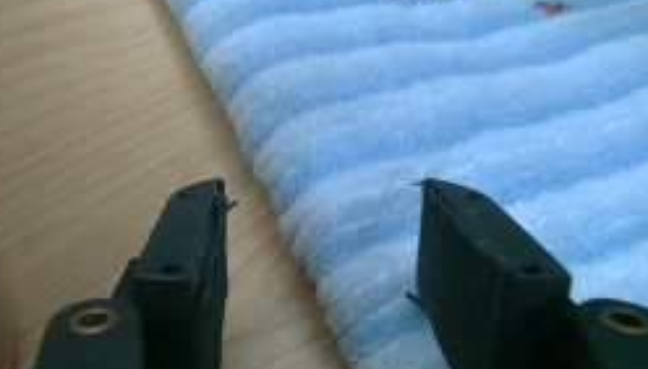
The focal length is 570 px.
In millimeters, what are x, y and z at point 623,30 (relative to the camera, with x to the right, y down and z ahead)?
(90, -47, 182)

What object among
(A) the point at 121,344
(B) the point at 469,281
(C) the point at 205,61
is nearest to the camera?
(A) the point at 121,344

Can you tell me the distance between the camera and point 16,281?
127 mm

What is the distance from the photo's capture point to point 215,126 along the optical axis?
16.0cm

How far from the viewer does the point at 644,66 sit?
17.4cm

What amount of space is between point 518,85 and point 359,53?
0.05 metres

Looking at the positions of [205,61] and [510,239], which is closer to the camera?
[510,239]

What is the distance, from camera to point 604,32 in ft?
0.59

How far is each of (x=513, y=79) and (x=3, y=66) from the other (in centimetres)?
15.0

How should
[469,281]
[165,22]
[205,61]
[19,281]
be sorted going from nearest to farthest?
1. [469,281]
2. [19,281]
3. [205,61]
4. [165,22]

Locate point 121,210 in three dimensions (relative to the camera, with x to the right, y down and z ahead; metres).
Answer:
(-0.052, 0.007, 0.141)

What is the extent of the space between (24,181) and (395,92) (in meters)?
0.10

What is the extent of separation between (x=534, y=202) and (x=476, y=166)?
17 millimetres

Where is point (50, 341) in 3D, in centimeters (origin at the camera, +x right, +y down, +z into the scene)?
(-3.1, 1.8, 6.1)

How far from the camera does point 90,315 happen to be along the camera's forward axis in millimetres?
67

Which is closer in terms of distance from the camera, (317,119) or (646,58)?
(317,119)

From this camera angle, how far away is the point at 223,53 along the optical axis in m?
0.15

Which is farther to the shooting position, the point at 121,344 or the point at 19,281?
the point at 19,281

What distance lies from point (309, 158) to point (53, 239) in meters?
0.07

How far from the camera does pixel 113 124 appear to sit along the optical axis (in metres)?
0.16

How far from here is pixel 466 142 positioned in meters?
0.15

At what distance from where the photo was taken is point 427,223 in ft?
0.33

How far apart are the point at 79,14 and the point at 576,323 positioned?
0.562 ft
